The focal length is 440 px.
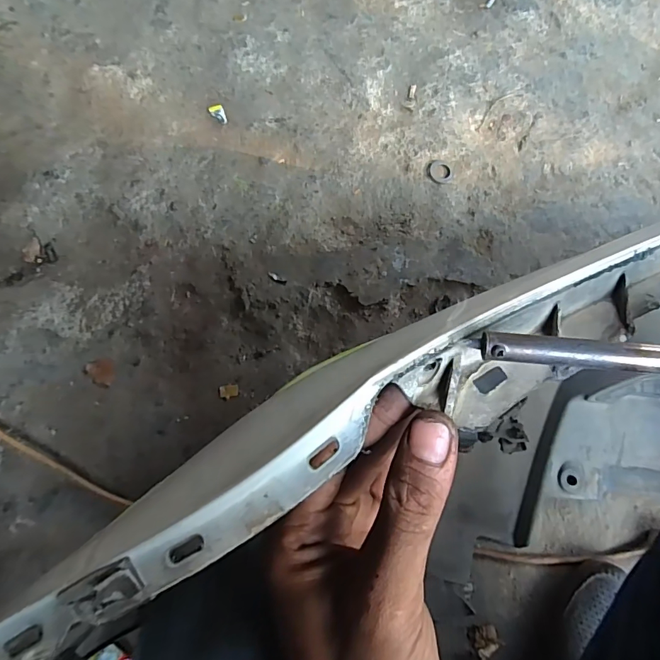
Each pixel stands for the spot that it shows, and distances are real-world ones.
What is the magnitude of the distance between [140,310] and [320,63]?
554 millimetres

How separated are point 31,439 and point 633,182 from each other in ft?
3.364

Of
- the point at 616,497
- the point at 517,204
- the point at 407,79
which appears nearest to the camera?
the point at 616,497

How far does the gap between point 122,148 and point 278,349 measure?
0.475 meters

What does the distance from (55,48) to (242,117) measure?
15.80 inches

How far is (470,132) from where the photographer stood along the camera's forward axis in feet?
2.409

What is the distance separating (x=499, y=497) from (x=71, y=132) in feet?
3.090

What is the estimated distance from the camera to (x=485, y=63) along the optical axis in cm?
75.8

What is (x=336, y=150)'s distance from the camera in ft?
2.467

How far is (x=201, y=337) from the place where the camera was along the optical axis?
0.700m

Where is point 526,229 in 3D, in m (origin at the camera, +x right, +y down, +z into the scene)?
(0.325, -0.166, 0.664)

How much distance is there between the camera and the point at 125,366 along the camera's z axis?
0.711m

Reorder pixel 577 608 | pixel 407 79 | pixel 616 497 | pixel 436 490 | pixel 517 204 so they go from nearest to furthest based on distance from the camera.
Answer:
pixel 436 490, pixel 577 608, pixel 616 497, pixel 517 204, pixel 407 79

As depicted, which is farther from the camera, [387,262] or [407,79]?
[407,79]

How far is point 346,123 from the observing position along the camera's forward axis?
2.494ft

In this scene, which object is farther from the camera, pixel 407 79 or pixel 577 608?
pixel 407 79

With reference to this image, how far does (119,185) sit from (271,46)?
1.276 ft

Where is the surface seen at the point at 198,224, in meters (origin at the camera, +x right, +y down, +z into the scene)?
(-0.211, -0.180, 0.738)

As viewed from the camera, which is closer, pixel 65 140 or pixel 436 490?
pixel 436 490

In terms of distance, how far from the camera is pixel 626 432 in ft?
1.937

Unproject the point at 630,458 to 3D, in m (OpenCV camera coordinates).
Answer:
(0.426, 0.179, 0.590)

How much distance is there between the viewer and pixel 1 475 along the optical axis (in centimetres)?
68.6

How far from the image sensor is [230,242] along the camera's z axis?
0.723 metres
